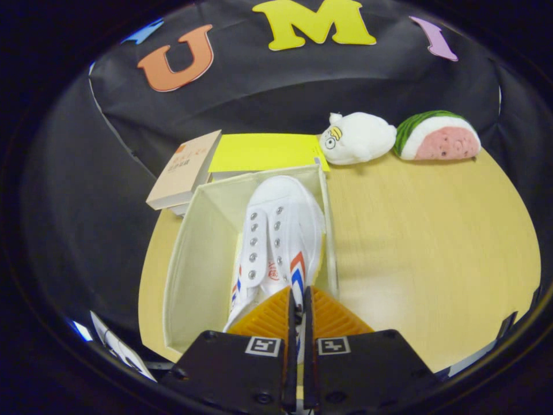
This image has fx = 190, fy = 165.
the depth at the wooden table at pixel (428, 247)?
24.1 cm.
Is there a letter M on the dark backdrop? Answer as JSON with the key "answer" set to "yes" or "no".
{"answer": "yes"}
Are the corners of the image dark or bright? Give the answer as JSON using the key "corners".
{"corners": "dark"}
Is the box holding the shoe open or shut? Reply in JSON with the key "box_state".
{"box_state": "open"}
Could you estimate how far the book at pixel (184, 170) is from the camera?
41.2 cm.
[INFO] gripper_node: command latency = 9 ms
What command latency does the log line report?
The log line reports a command latency of 9 ms.
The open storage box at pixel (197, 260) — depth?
24.1 cm.
